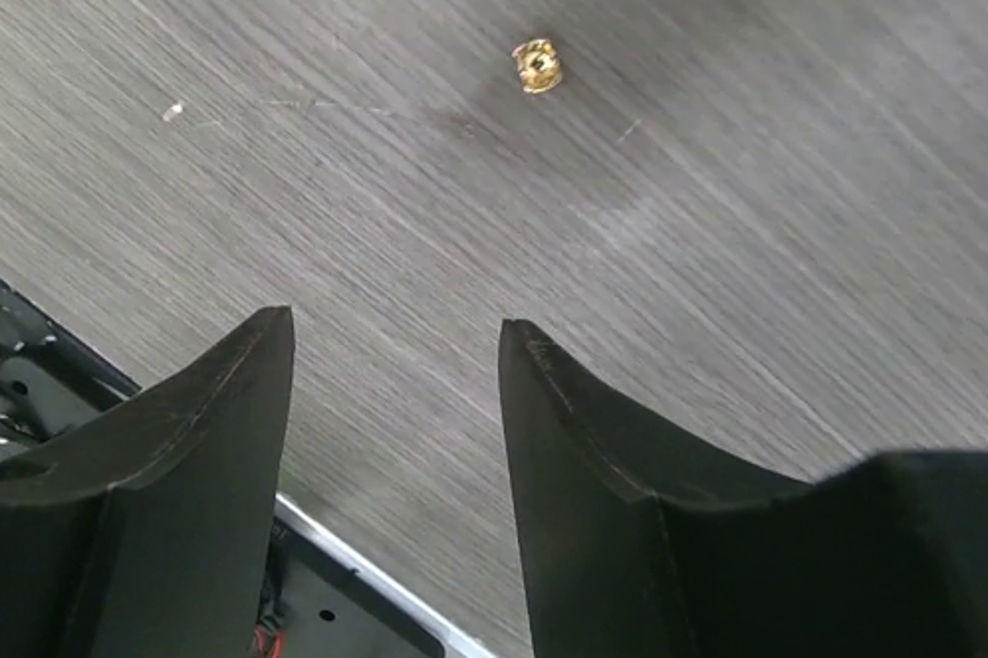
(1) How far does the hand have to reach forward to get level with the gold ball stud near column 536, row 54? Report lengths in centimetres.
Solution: About 7.5 cm.
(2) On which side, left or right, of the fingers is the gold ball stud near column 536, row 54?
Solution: Right.
